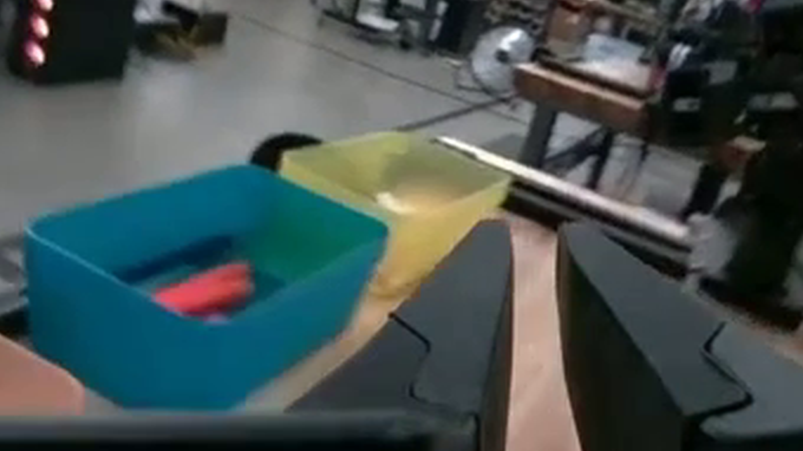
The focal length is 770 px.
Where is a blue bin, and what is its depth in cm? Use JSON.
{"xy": [159, 360], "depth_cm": 35.4}
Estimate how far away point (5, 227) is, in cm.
211.0
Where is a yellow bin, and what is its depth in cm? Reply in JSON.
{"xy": [390, 173], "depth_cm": 72.7}
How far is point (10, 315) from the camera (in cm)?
38.5
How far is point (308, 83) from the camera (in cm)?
438.5
